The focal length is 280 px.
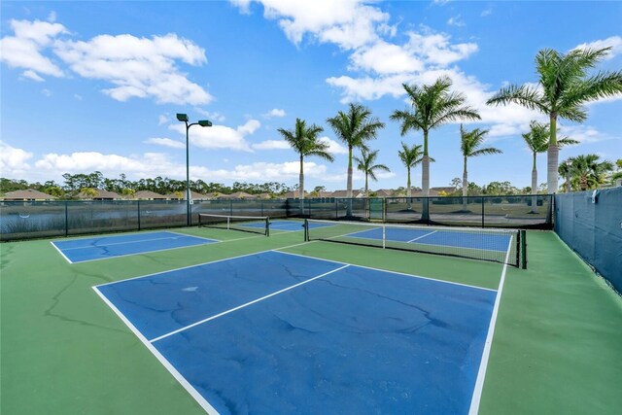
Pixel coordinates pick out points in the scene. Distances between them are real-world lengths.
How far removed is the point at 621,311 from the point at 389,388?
15.8ft

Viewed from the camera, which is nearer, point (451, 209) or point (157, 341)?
point (157, 341)

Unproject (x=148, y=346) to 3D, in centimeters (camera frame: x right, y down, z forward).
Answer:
(-218, 186, 370)

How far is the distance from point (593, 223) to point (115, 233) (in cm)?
2020

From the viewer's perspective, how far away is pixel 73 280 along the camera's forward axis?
22.2 ft

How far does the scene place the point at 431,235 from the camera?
47.1 ft

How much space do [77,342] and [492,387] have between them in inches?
205

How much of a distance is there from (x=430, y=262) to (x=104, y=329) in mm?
7829

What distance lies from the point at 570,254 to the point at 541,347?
7.92 metres

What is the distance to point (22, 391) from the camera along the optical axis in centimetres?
287

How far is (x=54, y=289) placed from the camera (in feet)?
20.1

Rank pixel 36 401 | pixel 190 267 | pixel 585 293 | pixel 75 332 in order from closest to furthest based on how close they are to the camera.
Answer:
pixel 36 401 → pixel 75 332 → pixel 585 293 → pixel 190 267

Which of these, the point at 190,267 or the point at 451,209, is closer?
the point at 190,267

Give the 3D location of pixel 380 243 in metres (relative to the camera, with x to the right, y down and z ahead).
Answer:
(2.93, 1.52, 11.64)

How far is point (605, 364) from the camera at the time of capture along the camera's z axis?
10.6 ft

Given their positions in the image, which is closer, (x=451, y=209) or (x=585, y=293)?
(x=585, y=293)

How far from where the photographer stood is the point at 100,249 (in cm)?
1088

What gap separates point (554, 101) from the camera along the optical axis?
14.6 m

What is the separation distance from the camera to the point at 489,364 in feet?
10.6

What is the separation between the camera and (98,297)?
556 centimetres

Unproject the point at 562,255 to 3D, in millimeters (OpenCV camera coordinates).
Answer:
(8267, 1567, 9078)

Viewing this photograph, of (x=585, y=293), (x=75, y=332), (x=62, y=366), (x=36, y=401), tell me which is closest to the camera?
(x=36, y=401)

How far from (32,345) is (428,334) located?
551 centimetres
